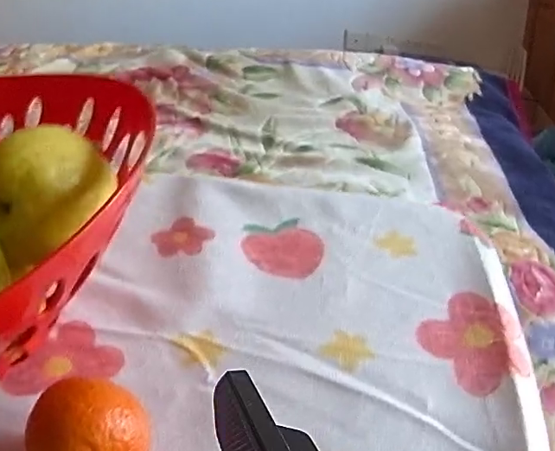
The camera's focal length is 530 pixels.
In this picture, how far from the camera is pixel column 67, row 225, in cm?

It's about 18 centimeters away.

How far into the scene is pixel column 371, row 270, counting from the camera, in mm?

Pixel column 371, row 270 sits about 301 millimeters away.

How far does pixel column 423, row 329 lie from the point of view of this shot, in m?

It's roughly 0.27 meters from the lens.

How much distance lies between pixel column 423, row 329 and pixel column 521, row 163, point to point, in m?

I'd say 0.87 meters.

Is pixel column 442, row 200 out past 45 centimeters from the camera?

Yes

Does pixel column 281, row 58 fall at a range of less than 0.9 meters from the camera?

No

